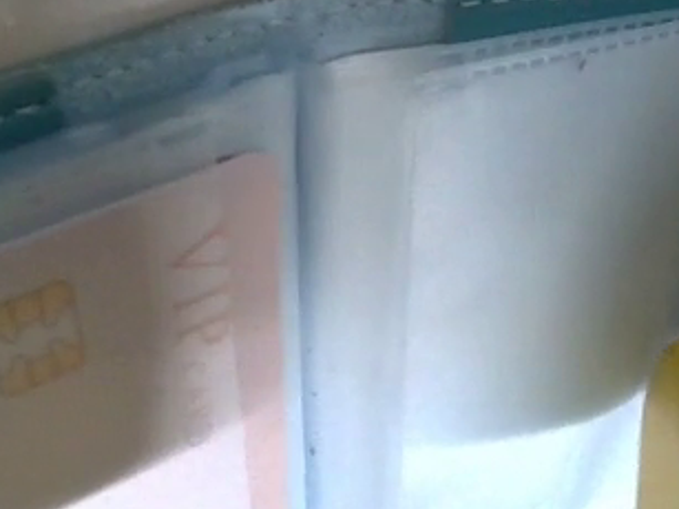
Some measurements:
Looking through the camera, the surface at (257, 461) is about 111 mm away.
Of the two, the surface at (304, 217) and the surface at (591, 282), the one nearest the camera is the surface at (304, 217).
From the viewpoint, the surface at (525, 386) is farther than the surface at (308, 299) by approximately 21 mm.
